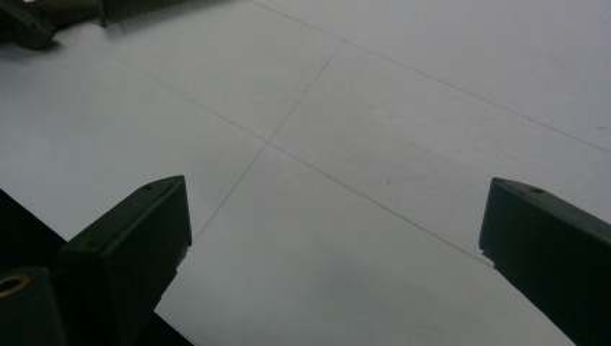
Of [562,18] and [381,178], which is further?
[562,18]

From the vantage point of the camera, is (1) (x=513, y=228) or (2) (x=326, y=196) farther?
(2) (x=326, y=196)

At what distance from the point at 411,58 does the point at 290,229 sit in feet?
0.453

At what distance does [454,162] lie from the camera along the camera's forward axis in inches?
7.06

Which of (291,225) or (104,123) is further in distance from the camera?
(104,123)

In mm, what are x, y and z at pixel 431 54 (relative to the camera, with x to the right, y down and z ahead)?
(84, -79, 208)

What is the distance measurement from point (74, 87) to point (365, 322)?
0.240 meters

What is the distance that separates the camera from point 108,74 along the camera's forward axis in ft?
0.717

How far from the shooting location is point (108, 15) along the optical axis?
0.235m

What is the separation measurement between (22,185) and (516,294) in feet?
0.930

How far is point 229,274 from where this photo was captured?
16.3 centimetres

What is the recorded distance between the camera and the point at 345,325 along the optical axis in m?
0.152

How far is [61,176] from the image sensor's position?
191mm

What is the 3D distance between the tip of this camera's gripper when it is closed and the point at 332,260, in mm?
64

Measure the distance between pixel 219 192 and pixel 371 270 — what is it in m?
0.094

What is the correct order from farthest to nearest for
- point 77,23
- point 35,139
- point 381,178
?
point 77,23 > point 35,139 > point 381,178

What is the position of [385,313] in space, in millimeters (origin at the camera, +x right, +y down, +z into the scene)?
(39, 69, 152)

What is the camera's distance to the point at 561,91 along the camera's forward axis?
0.630 ft

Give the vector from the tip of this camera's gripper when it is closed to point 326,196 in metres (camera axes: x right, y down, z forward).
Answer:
(0.003, 0.007, 0.064)

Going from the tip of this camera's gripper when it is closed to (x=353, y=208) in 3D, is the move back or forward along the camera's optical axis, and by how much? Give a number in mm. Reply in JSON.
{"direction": "forward", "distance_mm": 61}

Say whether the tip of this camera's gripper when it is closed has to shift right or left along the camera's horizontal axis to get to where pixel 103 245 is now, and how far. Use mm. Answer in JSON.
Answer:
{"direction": "left", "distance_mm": 46}

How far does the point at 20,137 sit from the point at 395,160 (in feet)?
0.784

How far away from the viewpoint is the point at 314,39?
21.9cm

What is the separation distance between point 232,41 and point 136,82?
0.073 meters

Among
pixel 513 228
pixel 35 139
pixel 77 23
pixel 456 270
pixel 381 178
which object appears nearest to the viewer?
pixel 513 228

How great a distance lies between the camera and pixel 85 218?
0.179 meters

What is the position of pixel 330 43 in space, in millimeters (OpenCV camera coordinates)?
(18, -89, 216)
